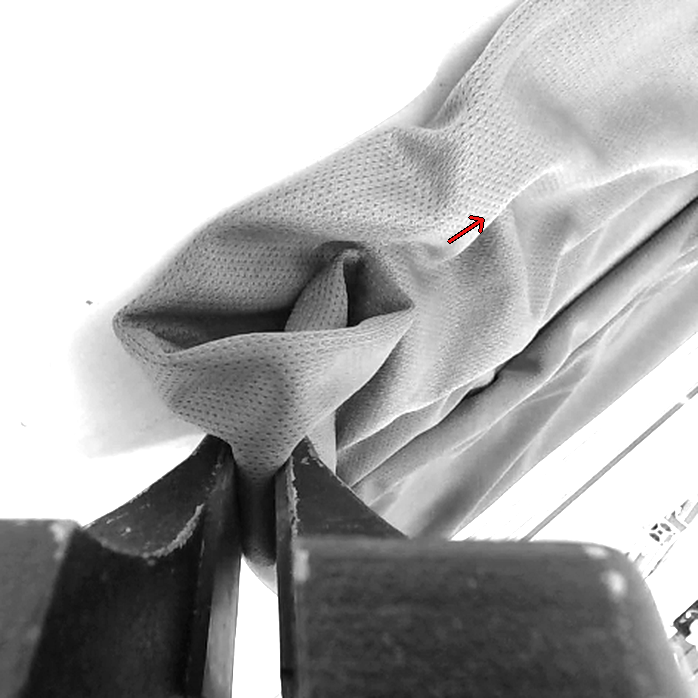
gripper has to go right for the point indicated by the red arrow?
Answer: yes
